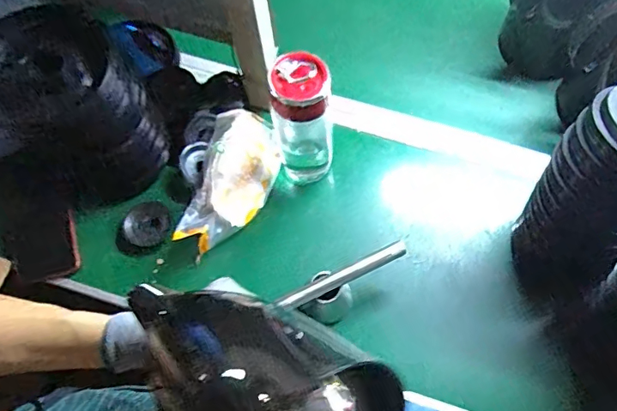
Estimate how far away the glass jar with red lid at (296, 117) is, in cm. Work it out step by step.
Opposite edges: (298, 50), (303, 185)
Real size ≈ 16.0 cm
Size in the image = sqrt((303 - 298)^2 + (185 - 50)^2) = 135 px
Focal length ≈ 490 px
Distance = focal length * real size / size in the image = 490 * 16.0 / 135 = 58.1 cm
